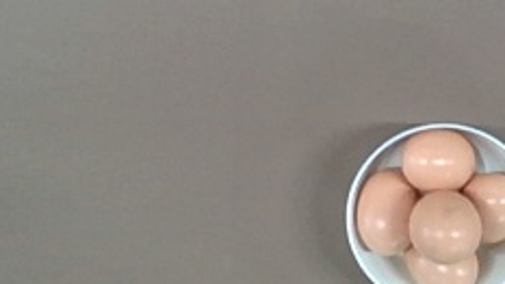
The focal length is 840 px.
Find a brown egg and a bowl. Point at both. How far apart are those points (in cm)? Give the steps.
Brown egg: pixel (384, 196), depth ≈ 51.4 cm
Bowl: pixel (501, 261), depth ≈ 51.9 cm
Offset across the image ≈ 8.4 cm
Depth offset = 51.9 - 51.4 = 0.5 cm
Distance = √(offset across the image² + depth offset²) = √(8.4² + 0.5²) = 8.4 cm
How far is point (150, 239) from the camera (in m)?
0.567
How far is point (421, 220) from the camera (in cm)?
49.8
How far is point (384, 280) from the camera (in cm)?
52.1
